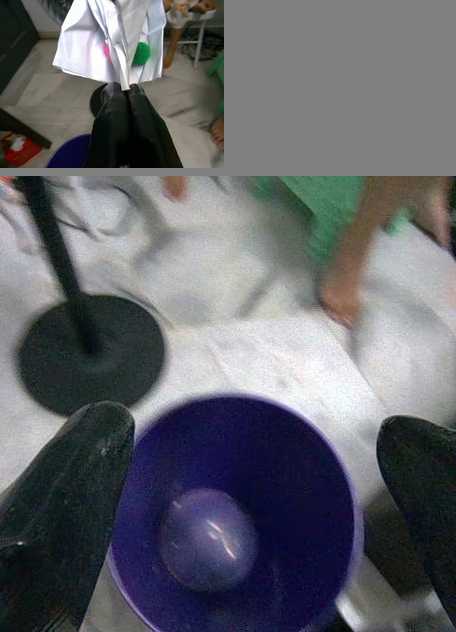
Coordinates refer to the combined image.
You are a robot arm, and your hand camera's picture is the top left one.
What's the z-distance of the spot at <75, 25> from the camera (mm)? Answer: 115 millimetres
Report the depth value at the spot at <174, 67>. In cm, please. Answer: 97.8 centimetres
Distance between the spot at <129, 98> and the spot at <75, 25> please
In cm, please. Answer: 7.7 centimetres
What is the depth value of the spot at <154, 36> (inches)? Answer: 4.7 inches
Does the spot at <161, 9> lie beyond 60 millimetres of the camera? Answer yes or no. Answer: Yes
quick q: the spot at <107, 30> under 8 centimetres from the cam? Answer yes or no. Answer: No
